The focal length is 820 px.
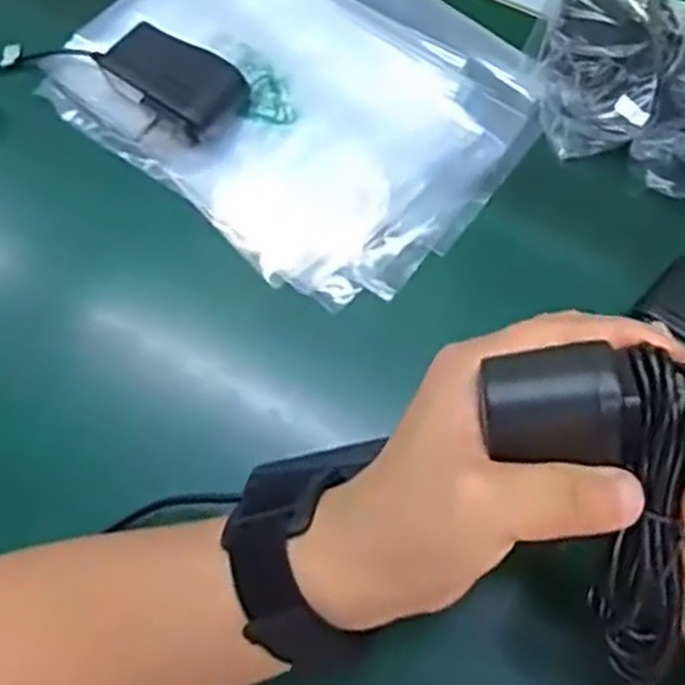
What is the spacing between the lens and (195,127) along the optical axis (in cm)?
43.3

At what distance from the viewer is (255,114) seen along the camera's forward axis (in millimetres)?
450

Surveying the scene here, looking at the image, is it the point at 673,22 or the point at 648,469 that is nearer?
the point at 648,469

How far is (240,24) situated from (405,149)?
0.129 m

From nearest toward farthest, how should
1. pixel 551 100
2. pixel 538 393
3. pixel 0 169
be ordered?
pixel 538 393 < pixel 551 100 < pixel 0 169

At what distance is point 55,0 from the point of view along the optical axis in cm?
59.1

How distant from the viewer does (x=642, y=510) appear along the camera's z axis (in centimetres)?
25.0

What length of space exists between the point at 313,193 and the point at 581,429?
9.19 inches

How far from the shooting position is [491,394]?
0.807 ft

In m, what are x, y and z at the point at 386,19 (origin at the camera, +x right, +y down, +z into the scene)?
(0.025, -0.195, 0.471)

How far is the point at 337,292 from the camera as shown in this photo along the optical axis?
422 mm

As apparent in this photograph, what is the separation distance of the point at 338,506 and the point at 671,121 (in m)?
0.259

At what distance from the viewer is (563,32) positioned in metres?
0.409

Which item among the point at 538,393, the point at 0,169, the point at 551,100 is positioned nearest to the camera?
the point at 538,393

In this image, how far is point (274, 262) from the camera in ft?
1.389

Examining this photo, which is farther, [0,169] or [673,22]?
[0,169]

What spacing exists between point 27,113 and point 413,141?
0.711 ft

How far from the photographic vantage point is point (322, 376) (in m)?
0.415

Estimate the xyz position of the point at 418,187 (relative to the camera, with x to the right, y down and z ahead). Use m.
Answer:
(0.041, -0.085, 0.433)

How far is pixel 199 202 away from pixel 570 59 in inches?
8.28

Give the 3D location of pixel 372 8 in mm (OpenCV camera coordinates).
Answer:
(17, -204, 475)

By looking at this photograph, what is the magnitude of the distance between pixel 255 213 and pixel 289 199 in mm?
19
